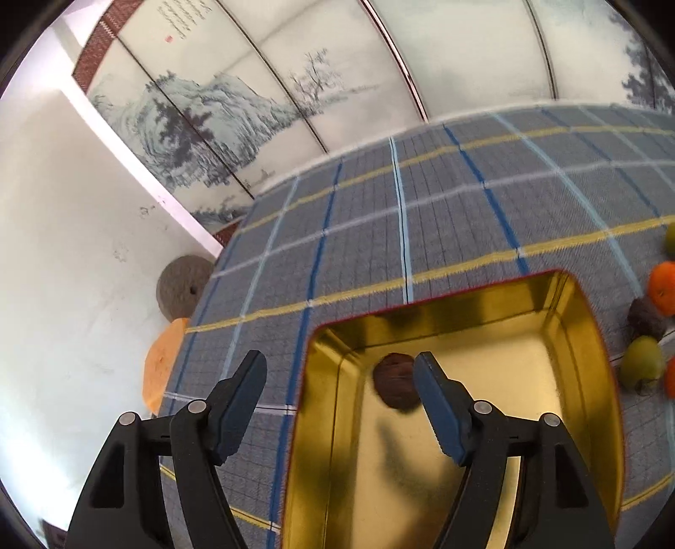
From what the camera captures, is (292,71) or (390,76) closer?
(390,76)

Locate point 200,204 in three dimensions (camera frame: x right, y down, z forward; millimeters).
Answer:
(-845, -498, 1375)

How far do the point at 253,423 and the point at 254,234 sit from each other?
0.244m

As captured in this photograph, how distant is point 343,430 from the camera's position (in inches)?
5.79

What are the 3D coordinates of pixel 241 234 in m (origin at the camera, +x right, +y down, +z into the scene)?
(-0.141, -0.074, 0.352)

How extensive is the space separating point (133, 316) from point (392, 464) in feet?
5.077

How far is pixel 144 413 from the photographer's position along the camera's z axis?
3.462 feet

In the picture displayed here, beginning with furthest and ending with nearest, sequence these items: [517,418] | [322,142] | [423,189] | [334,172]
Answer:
[322,142], [334,172], [423,189], [517,418]

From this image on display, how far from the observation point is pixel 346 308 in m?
0.199

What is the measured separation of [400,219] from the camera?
0.764 feet

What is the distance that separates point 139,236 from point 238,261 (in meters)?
1.387

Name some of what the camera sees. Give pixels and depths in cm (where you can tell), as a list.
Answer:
- round stone disc (180, 286): 128.1 cm
- orange cushion (163, 363)

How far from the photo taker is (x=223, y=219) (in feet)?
4.830

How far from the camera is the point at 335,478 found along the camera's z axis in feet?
0.421

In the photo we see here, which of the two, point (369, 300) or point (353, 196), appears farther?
point (353, 196)

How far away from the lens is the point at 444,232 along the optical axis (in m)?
0.202

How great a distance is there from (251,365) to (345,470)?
0.097 meters

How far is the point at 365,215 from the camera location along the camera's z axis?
10.09 inches
